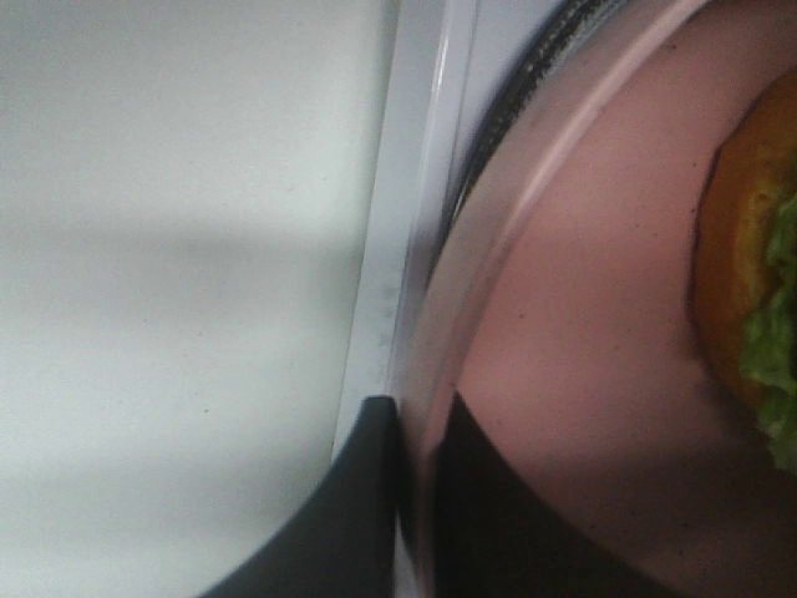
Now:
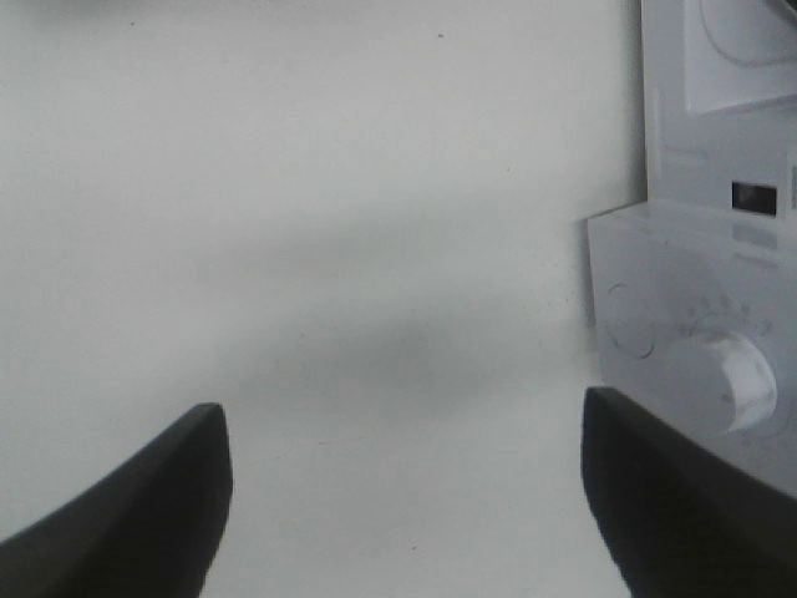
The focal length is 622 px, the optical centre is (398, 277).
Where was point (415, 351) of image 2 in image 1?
out of view
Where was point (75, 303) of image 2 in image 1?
out of view
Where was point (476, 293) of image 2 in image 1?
out of view
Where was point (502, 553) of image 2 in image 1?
out of view
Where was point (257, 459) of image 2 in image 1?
out of view
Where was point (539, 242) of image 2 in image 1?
out of view
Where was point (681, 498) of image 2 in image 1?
on the gripper
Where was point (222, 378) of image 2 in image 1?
out of view
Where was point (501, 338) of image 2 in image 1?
out of view
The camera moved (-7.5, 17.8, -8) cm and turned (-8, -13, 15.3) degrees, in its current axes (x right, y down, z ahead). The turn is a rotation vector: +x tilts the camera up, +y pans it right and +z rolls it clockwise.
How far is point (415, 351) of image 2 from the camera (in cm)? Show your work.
Match in image 1: out of view, so can't triangulate
Depth by eye ~ 32.2 cm
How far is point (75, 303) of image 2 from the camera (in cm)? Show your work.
Match in image 1: out of view, so can't triangulate
Depth by eye ~ 27.3 cm
